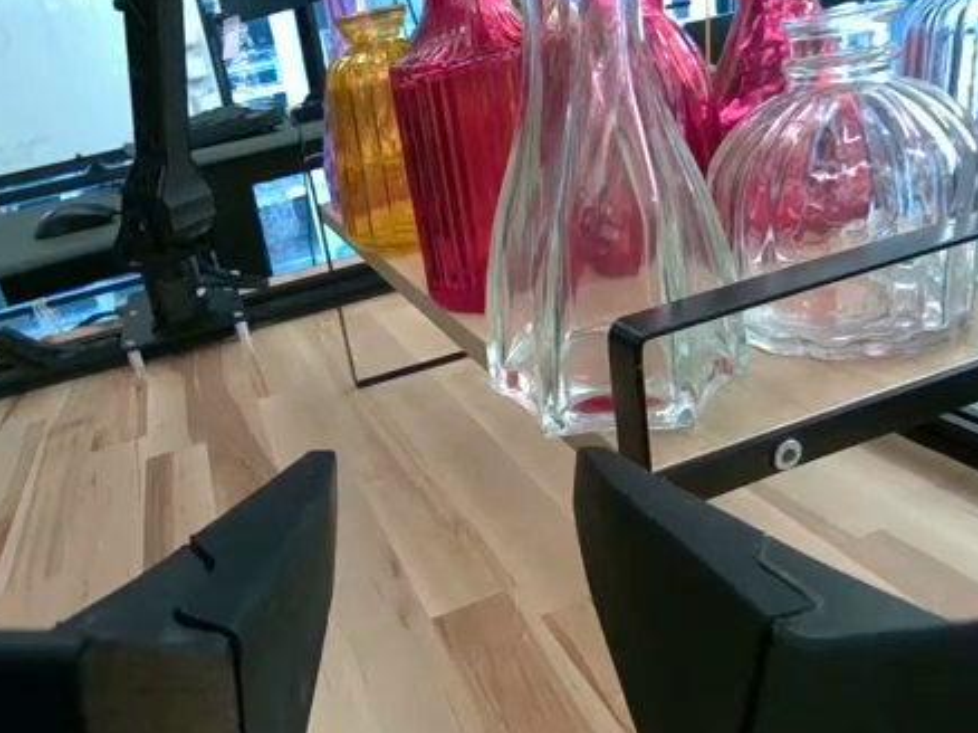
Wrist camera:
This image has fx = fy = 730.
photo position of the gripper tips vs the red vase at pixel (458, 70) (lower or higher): Lower.
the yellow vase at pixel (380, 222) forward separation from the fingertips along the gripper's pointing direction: 10.6 inches.
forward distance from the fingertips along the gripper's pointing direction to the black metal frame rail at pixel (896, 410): 2.2 inches.
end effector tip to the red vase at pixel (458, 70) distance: 6.6 inches.
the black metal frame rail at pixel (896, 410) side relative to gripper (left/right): Right.
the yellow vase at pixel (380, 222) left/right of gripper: Left.
